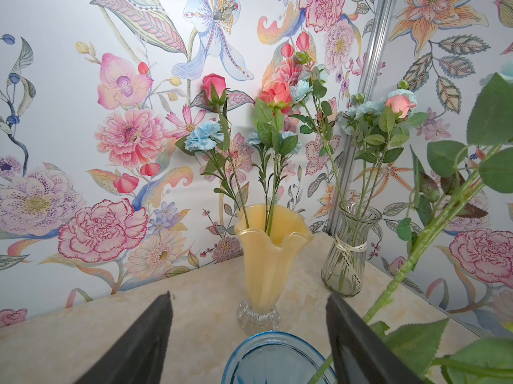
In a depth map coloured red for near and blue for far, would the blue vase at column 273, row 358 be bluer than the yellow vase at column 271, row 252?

no

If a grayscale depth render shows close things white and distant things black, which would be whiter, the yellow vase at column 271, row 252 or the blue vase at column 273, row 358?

the blue vase

